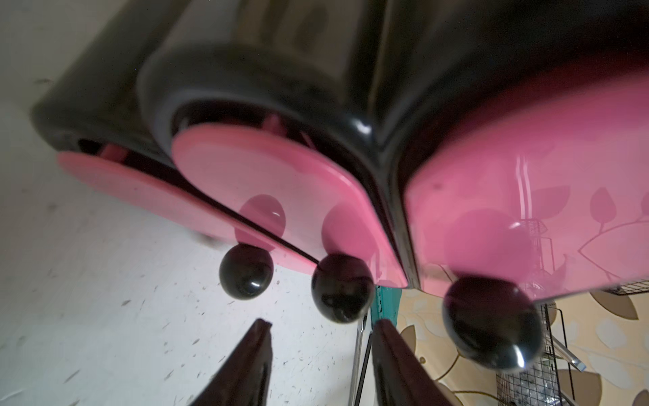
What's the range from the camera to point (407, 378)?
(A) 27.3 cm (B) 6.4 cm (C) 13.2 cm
B
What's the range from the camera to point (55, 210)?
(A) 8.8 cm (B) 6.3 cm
A
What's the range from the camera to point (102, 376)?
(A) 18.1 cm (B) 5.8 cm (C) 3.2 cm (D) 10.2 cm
D
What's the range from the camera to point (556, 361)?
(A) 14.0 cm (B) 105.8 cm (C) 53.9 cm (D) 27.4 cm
C
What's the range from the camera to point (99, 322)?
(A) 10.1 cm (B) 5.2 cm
A
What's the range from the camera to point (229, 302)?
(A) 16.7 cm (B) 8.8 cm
A
